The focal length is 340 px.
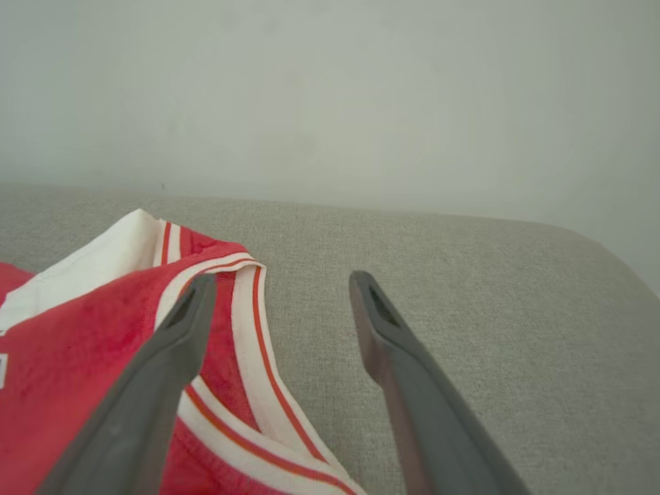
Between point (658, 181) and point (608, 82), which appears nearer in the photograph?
point (608, 82)

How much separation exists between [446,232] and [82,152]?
477 millimetres

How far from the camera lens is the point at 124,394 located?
0.195 feet

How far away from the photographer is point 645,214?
0.575 m

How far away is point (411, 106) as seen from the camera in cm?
44.5

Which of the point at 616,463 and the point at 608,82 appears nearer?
the point at 616,463

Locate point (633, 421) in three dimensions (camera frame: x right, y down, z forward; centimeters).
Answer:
(17.0, 9.7, 19.1)

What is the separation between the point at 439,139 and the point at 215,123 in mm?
295

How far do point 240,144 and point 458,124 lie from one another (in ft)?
0.937

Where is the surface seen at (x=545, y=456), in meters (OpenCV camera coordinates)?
(0.107, 0.104, 0.167)

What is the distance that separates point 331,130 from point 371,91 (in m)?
0.065

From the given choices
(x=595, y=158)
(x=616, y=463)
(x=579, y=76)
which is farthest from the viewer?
(x=595, y=158)

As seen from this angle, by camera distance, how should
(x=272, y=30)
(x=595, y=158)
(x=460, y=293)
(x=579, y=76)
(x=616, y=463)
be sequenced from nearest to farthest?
(x=616, y=463) → (x=460, y=293) → (x=272, y=30) → (x=579, y=76) → (x=595, y=158)

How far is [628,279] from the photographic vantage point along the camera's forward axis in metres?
0.310

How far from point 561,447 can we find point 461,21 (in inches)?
16.28

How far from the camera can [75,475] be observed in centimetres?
4.6

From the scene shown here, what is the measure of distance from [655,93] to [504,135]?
0.187 metres

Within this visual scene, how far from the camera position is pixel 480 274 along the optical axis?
276 millimetres

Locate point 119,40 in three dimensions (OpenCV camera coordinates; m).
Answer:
(-0.238, -0.235, 0.369)

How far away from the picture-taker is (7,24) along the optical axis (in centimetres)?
34.4

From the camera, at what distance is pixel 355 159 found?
1.579 ft

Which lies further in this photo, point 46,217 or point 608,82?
point 608,82

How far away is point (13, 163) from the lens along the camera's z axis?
0.436m
